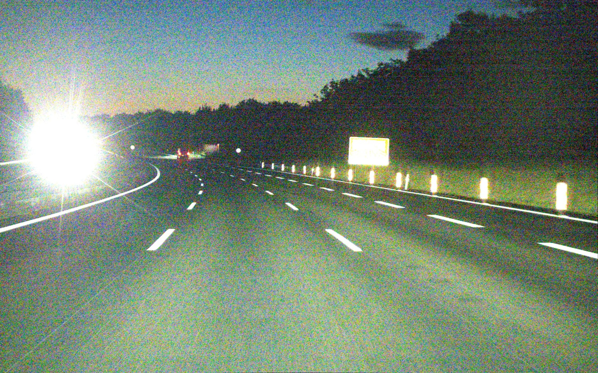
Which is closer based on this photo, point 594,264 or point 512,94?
point 594,264

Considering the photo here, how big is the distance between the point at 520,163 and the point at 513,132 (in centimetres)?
184

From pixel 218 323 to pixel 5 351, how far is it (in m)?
2.32

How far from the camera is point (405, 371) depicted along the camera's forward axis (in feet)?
26.2

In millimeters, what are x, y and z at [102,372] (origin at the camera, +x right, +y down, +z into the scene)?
(-1443, 1400, 7903)

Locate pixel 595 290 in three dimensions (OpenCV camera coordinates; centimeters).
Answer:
(377, 135, 1346)

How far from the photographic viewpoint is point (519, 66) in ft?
201

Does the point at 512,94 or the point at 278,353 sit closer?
the point at 278,353

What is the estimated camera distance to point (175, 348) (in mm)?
8895

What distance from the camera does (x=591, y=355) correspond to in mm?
8715

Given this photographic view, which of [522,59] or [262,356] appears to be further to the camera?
[522,59]

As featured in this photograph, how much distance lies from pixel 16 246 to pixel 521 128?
41.7m

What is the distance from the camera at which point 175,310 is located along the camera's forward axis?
11.3 m

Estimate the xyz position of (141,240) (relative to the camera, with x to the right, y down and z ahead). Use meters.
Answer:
(-3.10, 1.15, 21.31)

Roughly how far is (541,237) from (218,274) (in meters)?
10.4

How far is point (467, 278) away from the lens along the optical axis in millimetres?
14564

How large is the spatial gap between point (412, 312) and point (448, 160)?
62229 millimetres

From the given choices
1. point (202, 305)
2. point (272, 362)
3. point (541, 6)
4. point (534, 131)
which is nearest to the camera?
point (272, 362)

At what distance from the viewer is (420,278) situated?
14641mm

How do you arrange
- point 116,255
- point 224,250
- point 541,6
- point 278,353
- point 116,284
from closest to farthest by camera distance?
point 278,353, point 116,284, point 116,255, point 224,250, point 541,6

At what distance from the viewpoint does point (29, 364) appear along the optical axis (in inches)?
326

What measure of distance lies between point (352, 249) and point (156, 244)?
3843 mm

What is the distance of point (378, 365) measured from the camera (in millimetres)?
8240
